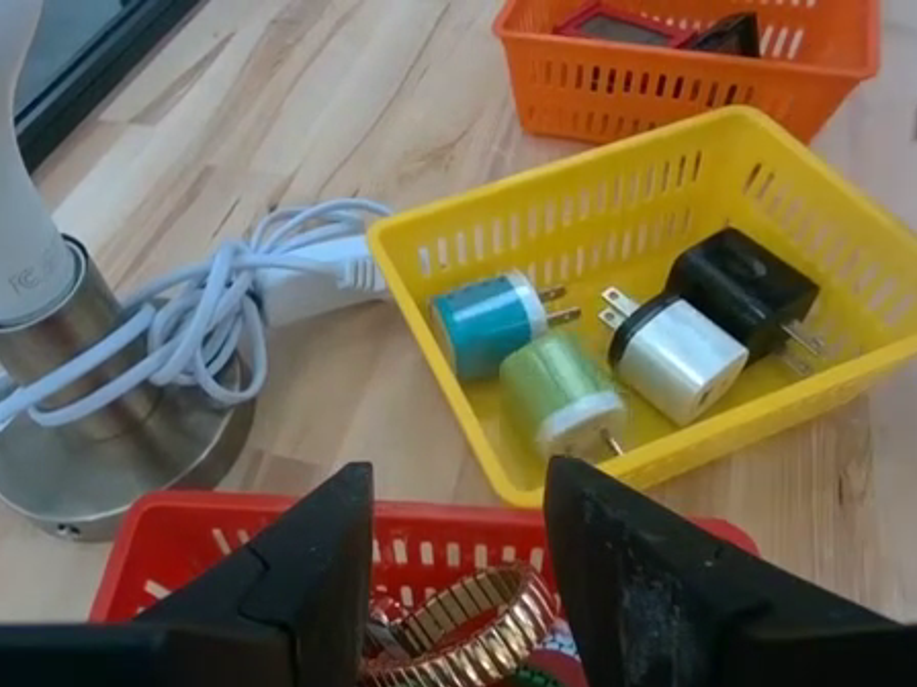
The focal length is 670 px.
Which direction in the image, down or up, should the yellow tray near (893, 277) be moved toward the green plug near (553, 389)?
down

State whether the blue plug near (492, 319) lies to the right or left of the yellow tray near (893, 277) as seen in the image.
left

Is the gripper located left or right of the black plug near (746, 291) in the camera view?
left

For a robot that picked up the yellow tray near (893, 277), which way would it carry it to reach the white plug near (678, 358), left or right in the frame?
left

If the gripper wants to line up with the green plug near (553, 389), which way should it move laterally?
right

